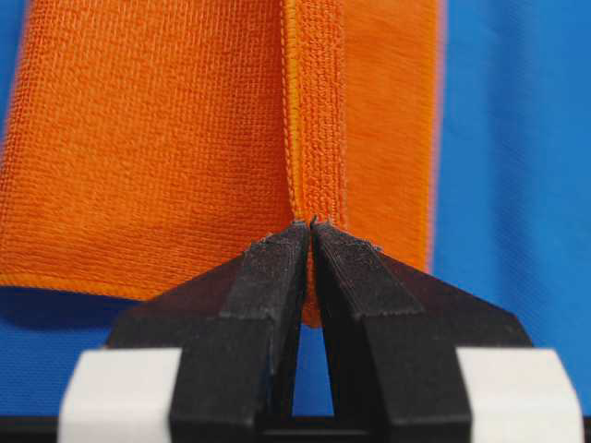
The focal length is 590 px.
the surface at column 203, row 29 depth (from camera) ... 199 millimeters
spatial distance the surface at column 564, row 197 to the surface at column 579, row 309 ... 39 millimeters
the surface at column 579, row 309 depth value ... 199 millimeters
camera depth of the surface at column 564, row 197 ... 207 millimeters
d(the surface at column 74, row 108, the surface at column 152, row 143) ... 28 millimeters
